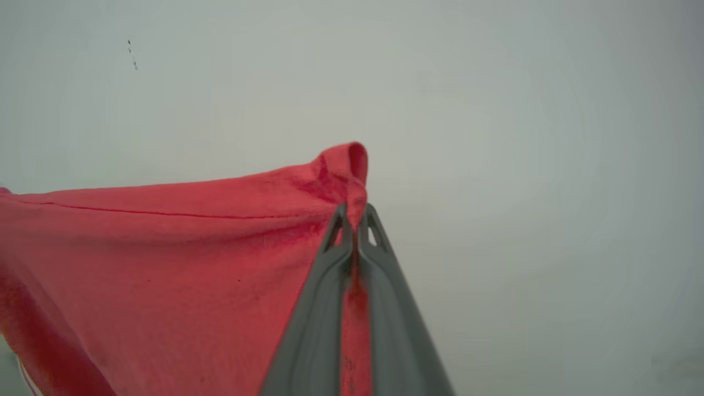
### How far off is the spot at pixel (419, 225) from whoever took this picture? Give it in centimetres.
30.9 cm

### the spot at pixel (188, 115) or the spot at pixel (634, 251) nearer to camera
the spot at pixel (634, 251)

### What's the distance from my viewpoint to the spot at pixel (534, 289)? Give it in centimetres.
30.2 cm

### camera to the spot at pixel (619, 24) distance pls
Give it in centimetres.
26.8 cm

### What distance is the spot at pixel (634, 357) from the camera at? Give it in centimetres.
29.9 cm

### What's the distance from my viewpoint to the spot at pixel (537, 314)? Give it in centimetres.
31.0 cm

